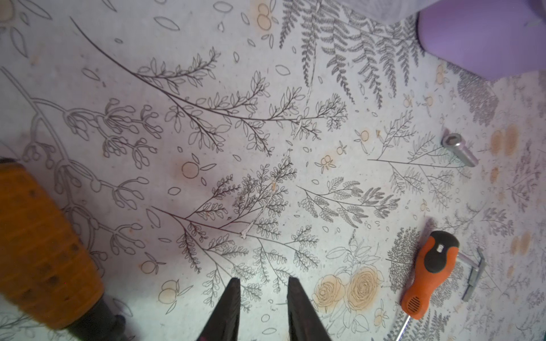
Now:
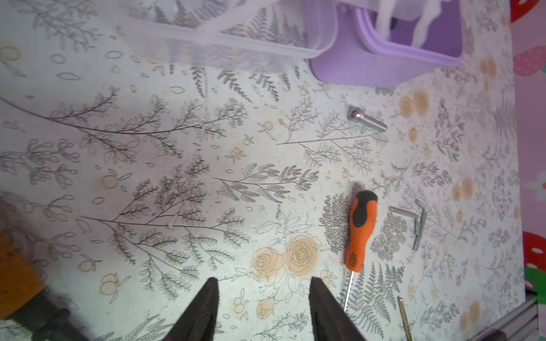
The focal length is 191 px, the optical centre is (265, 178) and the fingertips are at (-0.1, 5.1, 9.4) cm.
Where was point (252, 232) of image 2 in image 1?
[323, 255]
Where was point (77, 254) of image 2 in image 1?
[141, 251]
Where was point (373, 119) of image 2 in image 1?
[469, 152]
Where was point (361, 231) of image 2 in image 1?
[433, 277]
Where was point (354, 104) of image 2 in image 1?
[450, 129]
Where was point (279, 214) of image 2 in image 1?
[352, 240]
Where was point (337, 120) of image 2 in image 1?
[430, 144]
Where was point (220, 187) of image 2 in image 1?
[302, 199]
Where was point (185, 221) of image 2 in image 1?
[260, 232]
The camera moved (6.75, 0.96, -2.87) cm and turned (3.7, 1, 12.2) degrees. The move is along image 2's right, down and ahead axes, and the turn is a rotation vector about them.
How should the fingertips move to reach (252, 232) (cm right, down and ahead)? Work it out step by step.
Match in image 1: (323, 255)
Lens distortion: small
With the camera's turn undone = (323, 255) rotated by (-3.7, -1, -12.2) degrees = (337, 255)
Shift in x = 337 - 252 = 85 px
Pixels from centre = 337 - 265 = 72 px
Depth = (focal length * move right - pixels from centre * move ahead) / shift = (191 * 6.75 - 72 * (-2.87)) / 85 = (1289.25 - (-206.64)) / 85 = 1495.89 / 85 = 17.6 cm
Right of the camera: about -1.2 cm
Down from the camera: about 4.6 cm
From the fingertips = (right, down, depth) - fingertips = (-1.2, 4.6, 17.6) - (-0.1, 5.1, 9.4) = (-1.1, -0.5, 8.2) cm
Would the fingertips close on that exact spot? no
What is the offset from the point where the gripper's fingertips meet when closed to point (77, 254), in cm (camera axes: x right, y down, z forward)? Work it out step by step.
Match in image 1: (141, 251)
Lens distortion: small
With the camera's turn undone = (141, 251) rotated by (-3.7, -1, -12.2) degrees = (153, 293)
Shift in x = 153 - 77 = 76 px
Pixels from centre = 153 - 265 = -112 px
Depth = (focal length * move right - pixels from centre * move ahead) / shift = (191 * 6.75 - (-112) * (-2.87)) / 76 = (1289.25 - 321.44) / 76 = 967.81 / 76 = 12.7 cm
Right of the camera: about -12.5 cm
Down from the camera: about 4.8 cm
From the fingertips = (right, down, depth) - fingertips = (-12.5, 4.8, 12.7) - (-0.1, 5.1, 9.4) = (-12.4, -0.3, 3.3) cm
Would the fingertips close on that exact spot? no
